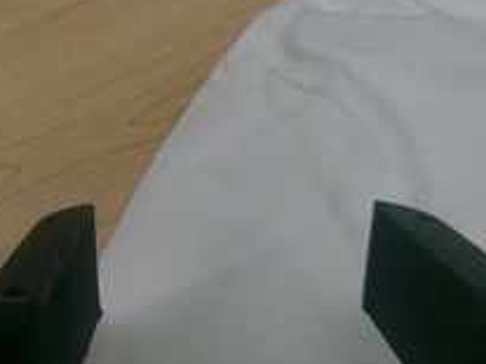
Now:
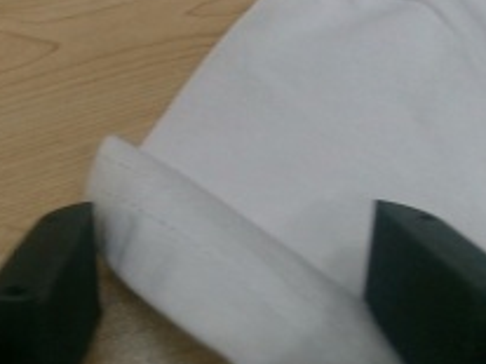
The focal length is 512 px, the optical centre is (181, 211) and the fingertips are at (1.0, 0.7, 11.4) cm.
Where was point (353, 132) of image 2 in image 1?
[275, 225]
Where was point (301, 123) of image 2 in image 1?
[230, 219]
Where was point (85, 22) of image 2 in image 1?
[43, 142]
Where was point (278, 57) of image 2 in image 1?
[209, 157]
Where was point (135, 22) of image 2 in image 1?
[85, 137]
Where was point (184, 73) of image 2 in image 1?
[132, 181]
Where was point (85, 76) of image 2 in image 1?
[45, 194]
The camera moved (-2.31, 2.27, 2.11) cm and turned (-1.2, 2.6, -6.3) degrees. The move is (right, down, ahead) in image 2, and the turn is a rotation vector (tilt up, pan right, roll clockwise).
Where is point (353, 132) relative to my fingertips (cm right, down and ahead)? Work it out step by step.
Same point in image 1: (275, 225)
Lens distortion: small
Corrected for the turn = (275, 225) rotated by (1.2, -2.6, 6.3) degrees = (250, 223)
Disparity in x = 250 - 353 = -103 px
Pixels from centre = 250 - 181 = 69 px
Depth = (focal length * move right - pixels from centre * move ahead) / disparity = (512 * (-2.31) - 69 * 2.11) / (-103) = (-1182.72 - 145.59) / (-103) = -1328.31 / (-103) = 12.9 cm
Right of the camera = (x - centre x) * depth / focal length = (353 - 181) * 12.9 / 512 = 4.3 cm
Down from the camera = (y - centre y) * depth / focal length = (132 - 211) * 12.9 / 512 = -2.0 cm
Offset = (right, down, depth) - fingertips = (4.3, -2.0, 12.9) - (1.0, 0.7, 11.4) = (3.3, -2.7, 1.5) cm
Is that point where the fingertips would close? no
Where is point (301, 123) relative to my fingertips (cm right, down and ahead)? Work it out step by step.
Same point in image 1: (230, 219)
Lens distortion: small
Corrected for the turn = (230, 219) rotated by (1.2, -2.6, 6.3) degrees = (206, 212)
Disparity in x = 206 - 301 = -95 px
Pixels from centre = 206 - 181 = 25 px
Depth = (focal length * move right - pixels from centre * move ahead) / disparity = (512 * (-2.31) - 25 * 2.11) / (-95) = (-1182.72 - 52.75) / (-95) = -1235.47 / (-95) = 13.0 cm
Right of the camera = (x - centre x) * depth / focal length = (301 - 181) * 13.0 / 512 = 3.0 cm
Down from the camera = (y - centre y) * depth / focal length = (123 - 211) * 13.0 / 512 = -2.2 cm
Offset = (right, down, depth) - fingertips = (3.0, -2.2, 13.0) - (1.0, 0.7, 11.4) = (2.0, -2.9, 1.6) cm
Is that point where the fingertips would close? no
